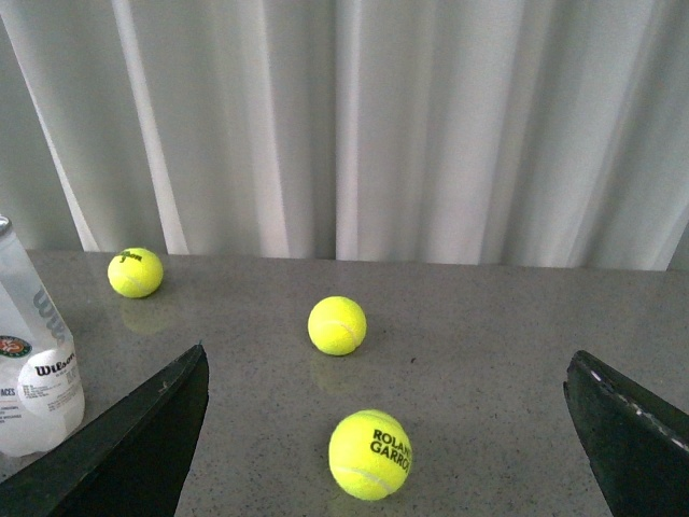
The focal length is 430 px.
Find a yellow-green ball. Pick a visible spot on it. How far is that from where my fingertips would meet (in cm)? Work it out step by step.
Where the fingertips would meet: pixel (378, 360), depth ≈ 10.0 cm
Yellow-green ball: pixel (369, 452), depth ≈ 32.0 cm
Forward = object depth - fingertip depth = 32.0 - 10.0 = 22.0 cm
Right of the fingertips ≈ 1.1 cm
Down from the fingertips ≈ 11.9 cm
Straight-line distance = √(forward² + right² + down²) = √(22.0² + 1.1² + 11.9²) = 25.0 cm
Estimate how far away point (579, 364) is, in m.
0.09
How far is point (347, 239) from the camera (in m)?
0.69
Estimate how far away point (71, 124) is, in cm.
60.6
